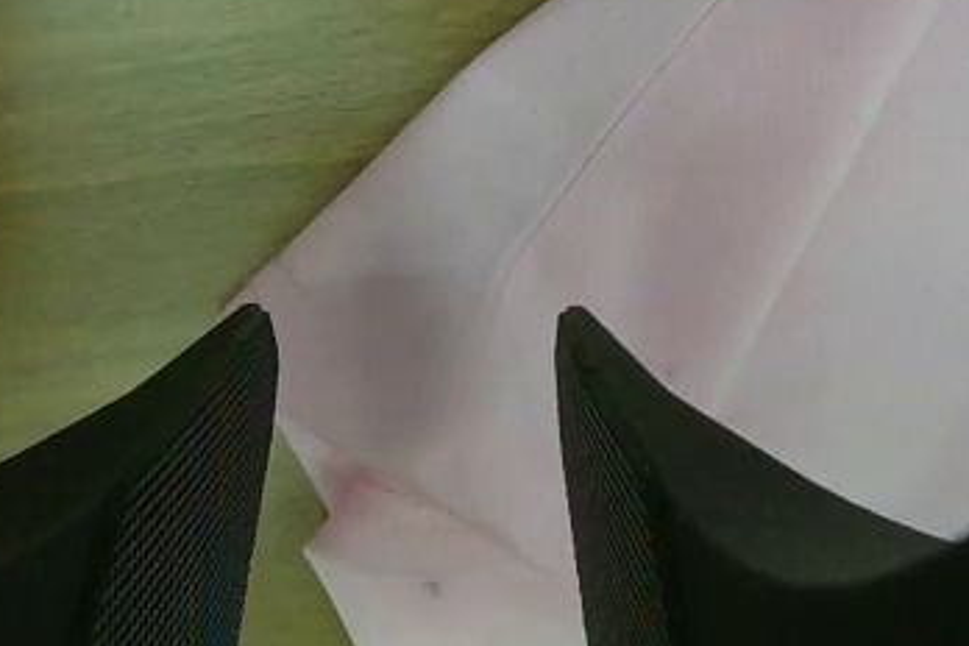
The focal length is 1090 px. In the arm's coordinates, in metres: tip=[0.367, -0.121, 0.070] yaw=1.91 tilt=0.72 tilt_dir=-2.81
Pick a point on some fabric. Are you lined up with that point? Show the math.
Fabric: pixel (934, 140)
Going straight down, the gripper lands at: (419, 249)
Error right in the image ≈ 0.094 m
Error up in the image ≈ 0.020 m
Image right, in the arm's axes = (cos(yaw), sin(yaw)) = (cos(1.91), sin(1.91)) = (-0.333, 0.943)
Image up, in the arm's axes = (-sin(yaw), cos(yaw)) = (-0.943, -0.333)
Move = error right * image right + error up * image up = 0.094 * (-0.333, 0.943) + 0.020 * (-0.943, -0.333) = (-0.050, 0.082) m
New position = tip + move = (0.367, -0.121) + (-0.050, 0.082) = (0.317, -0.039) m
Distance to move = sqrt((-0.050)^2 + 0.082^2) = 0.096 m
Lined up (within 0.02 m)? 0.096 >= 0.02, so no
